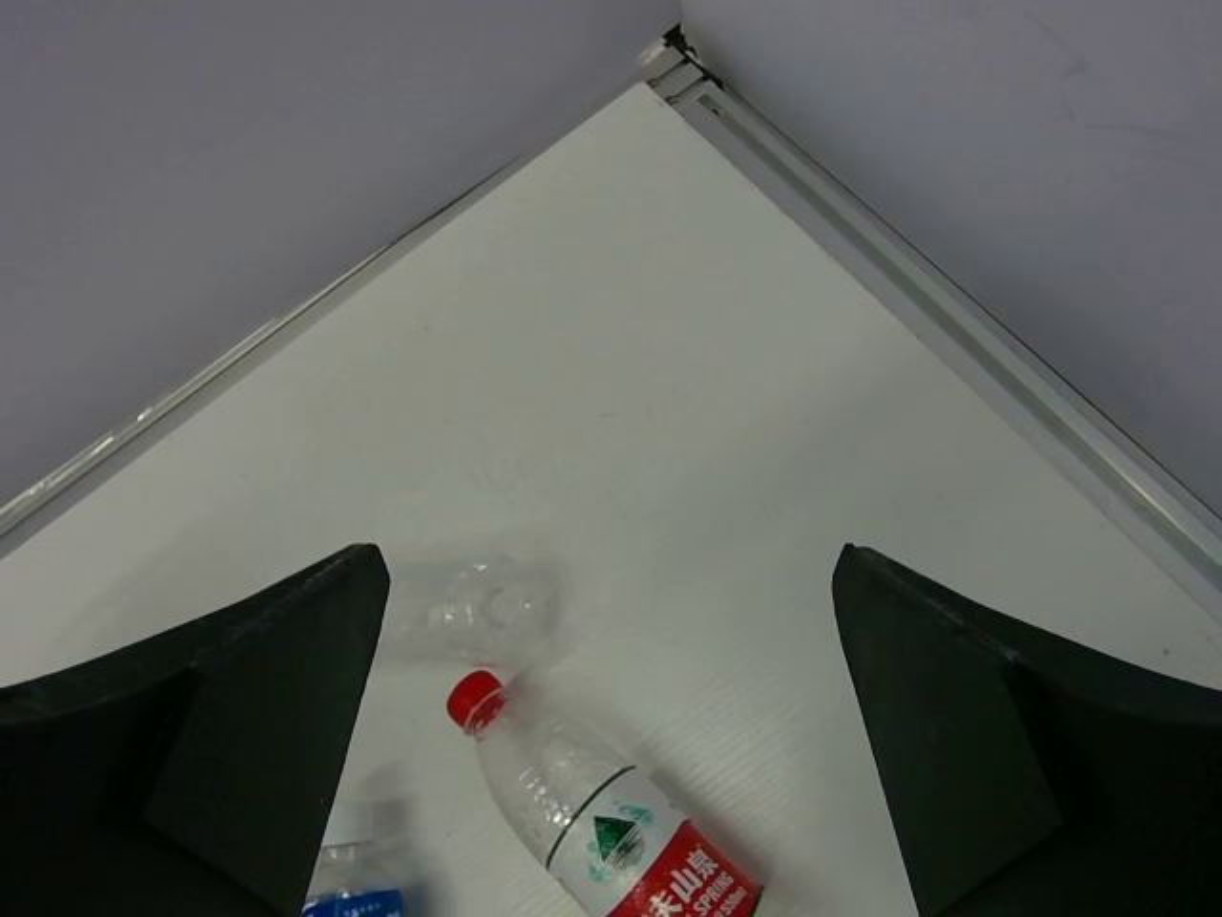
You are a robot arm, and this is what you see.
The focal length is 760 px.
Question: Could you work out how the red cap at pixel (x=482, y=692) must move to reach the red-labelled bottle at pixel (x=583, y=810), in terms of the camera's left/right, up/down and forward/back? In centimeters, please. No need to be exact.
Answer: Right 6 centimeters, then down 4 centimeters, then back 6 centimeters.

Question: Is the 5.7 centimeters finger gap wide enough to fit the red cap at pixel (x=482, y=692)? Return a boolean.
Answer: True

